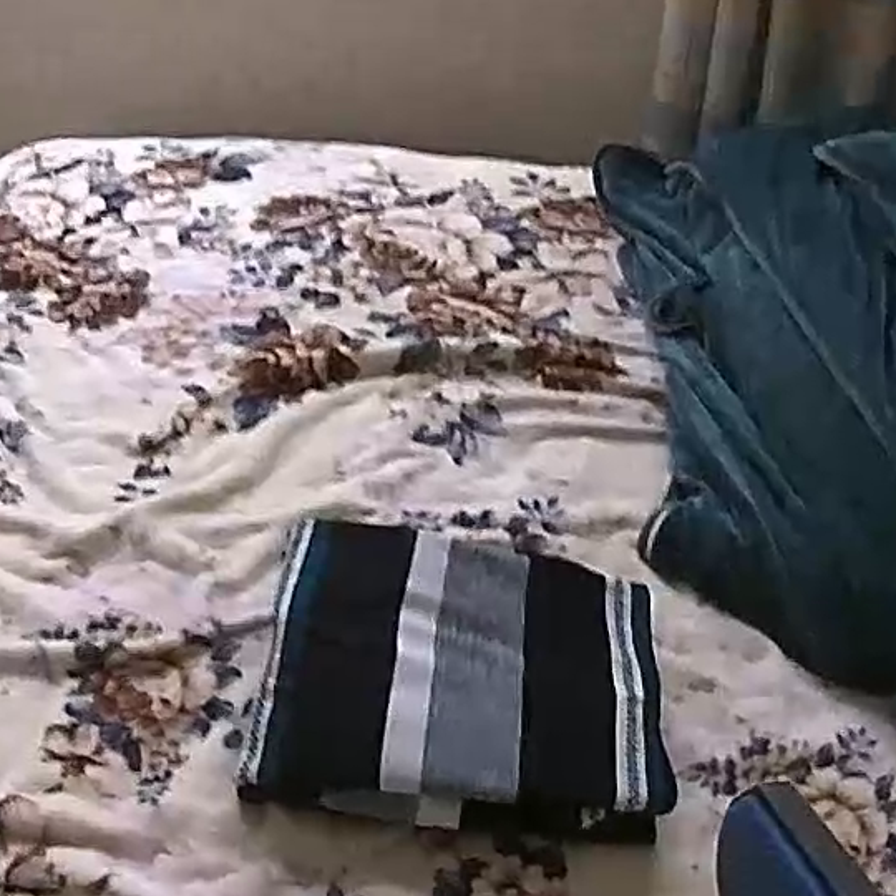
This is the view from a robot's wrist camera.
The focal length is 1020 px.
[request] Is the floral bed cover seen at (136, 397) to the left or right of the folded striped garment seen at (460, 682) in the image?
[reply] left
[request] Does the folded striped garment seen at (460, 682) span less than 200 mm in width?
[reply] no
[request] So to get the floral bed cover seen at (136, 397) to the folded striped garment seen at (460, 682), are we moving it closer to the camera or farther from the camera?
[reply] closer
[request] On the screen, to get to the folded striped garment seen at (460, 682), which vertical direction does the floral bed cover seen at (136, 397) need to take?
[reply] down
